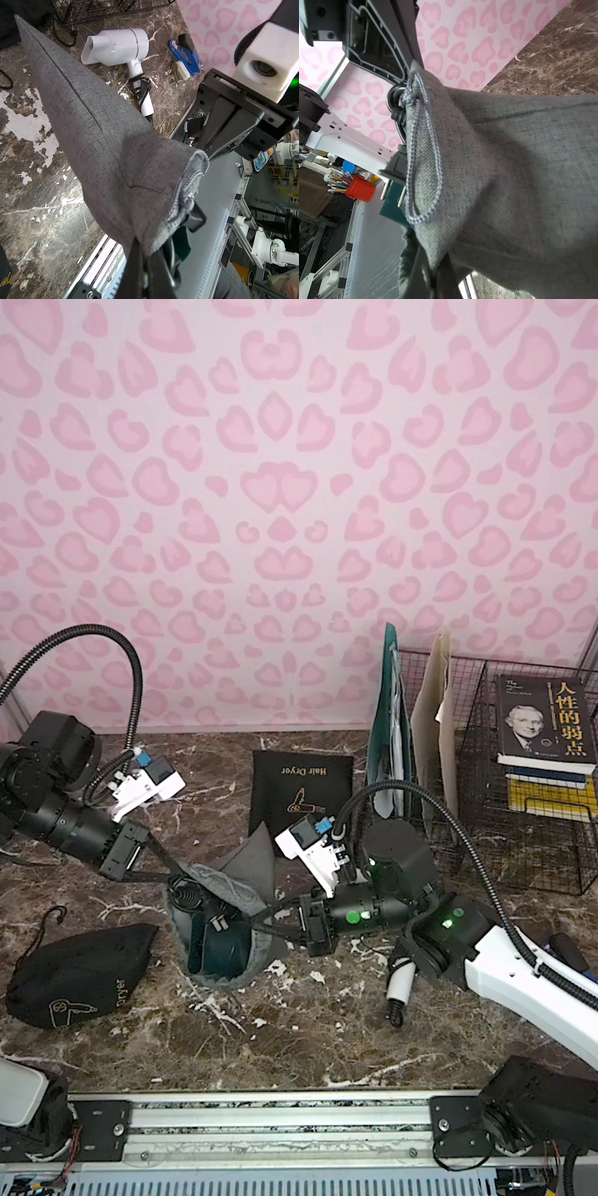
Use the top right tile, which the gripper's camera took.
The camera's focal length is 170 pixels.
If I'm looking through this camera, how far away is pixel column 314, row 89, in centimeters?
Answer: About 53.5 centimeters from the camera.
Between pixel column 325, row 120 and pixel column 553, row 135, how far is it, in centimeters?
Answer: Close to 35.4 centimeters.
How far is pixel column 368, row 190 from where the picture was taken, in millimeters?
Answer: Looks like 754 millimeters.
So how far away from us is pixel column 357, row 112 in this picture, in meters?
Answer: 0.620 meters.
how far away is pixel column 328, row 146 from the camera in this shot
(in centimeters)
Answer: 30.1 centimeters.
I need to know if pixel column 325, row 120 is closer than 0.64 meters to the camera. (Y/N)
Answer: Y
